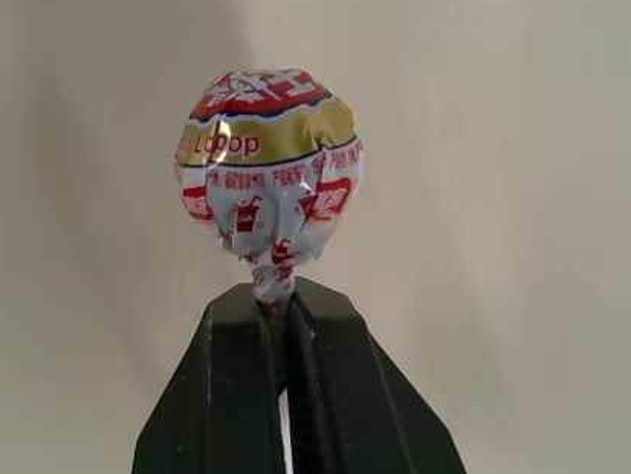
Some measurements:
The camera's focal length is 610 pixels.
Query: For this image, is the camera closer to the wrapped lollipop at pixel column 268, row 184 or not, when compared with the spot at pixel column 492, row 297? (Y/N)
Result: Y
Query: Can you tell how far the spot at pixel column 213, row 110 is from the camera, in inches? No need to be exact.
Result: 3 in
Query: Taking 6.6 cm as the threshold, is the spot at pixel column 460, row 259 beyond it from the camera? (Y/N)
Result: Y
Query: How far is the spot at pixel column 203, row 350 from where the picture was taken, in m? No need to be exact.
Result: 0.08 m
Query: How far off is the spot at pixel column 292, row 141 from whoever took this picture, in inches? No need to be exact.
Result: 3 in
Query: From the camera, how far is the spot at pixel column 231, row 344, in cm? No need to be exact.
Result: 8 cm
